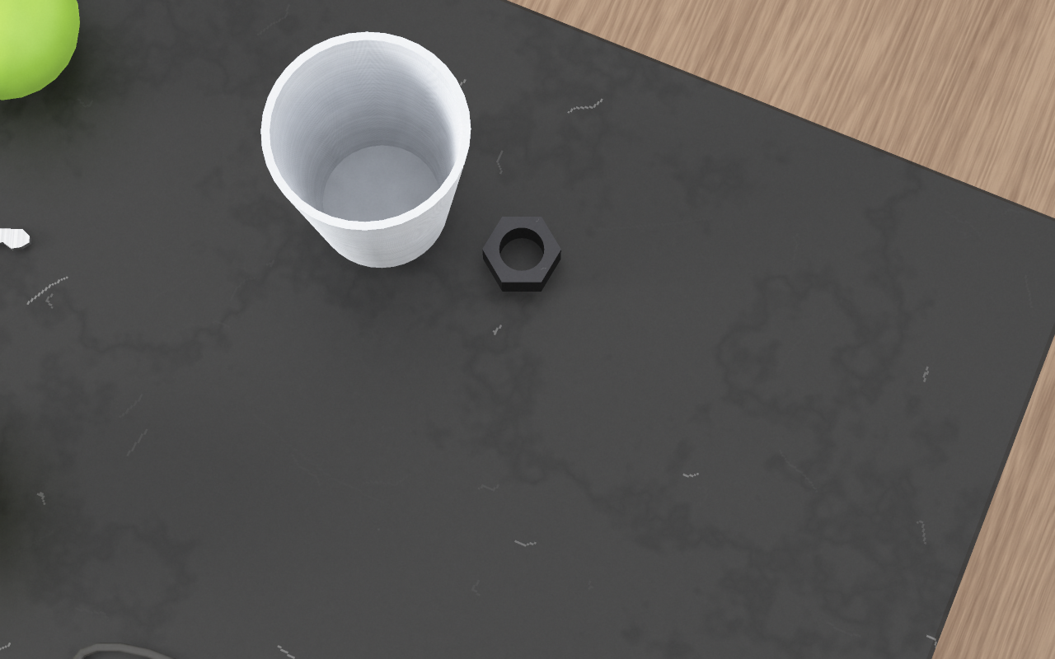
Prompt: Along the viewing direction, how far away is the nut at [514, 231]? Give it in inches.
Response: ~32.1 in

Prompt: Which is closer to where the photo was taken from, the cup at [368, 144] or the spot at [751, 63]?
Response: the cup at [368, 144]

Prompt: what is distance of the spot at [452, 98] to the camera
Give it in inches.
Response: ~29.7 in

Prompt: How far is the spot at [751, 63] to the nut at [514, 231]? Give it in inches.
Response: ~34.0 in

